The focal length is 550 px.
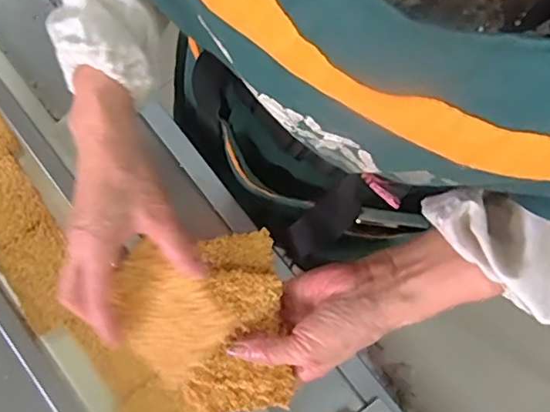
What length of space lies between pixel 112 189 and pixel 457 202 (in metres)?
0.220

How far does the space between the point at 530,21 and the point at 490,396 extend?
1.307m

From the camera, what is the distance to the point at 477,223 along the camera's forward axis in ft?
1.189

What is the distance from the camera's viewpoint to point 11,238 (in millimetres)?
485

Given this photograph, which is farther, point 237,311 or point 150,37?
point 237,311

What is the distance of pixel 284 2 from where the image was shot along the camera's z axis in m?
0.221

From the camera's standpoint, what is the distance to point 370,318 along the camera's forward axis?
1.287 feet

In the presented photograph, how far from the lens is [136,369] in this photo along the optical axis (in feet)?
1.581

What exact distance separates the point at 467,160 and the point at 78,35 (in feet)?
0.787

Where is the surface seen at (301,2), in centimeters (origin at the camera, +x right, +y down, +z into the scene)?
(0.8, -7.7, 21.2)

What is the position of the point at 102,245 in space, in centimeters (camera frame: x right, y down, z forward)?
(-11.5, 2.6, 34.8)

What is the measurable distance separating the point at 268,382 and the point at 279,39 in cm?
28.2

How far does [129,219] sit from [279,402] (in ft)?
0.625

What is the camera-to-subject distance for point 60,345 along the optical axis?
476 mm

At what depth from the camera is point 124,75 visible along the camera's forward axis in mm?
344

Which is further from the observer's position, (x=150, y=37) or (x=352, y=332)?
(x=352, y=332)

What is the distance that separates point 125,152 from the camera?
0.349 meters

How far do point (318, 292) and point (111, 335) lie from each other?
0.508 ft

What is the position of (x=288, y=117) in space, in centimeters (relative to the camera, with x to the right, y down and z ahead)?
(0.5, -5.0, 31.3)

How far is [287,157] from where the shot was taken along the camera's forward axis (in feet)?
1.418

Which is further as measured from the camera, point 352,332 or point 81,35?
point 352,332
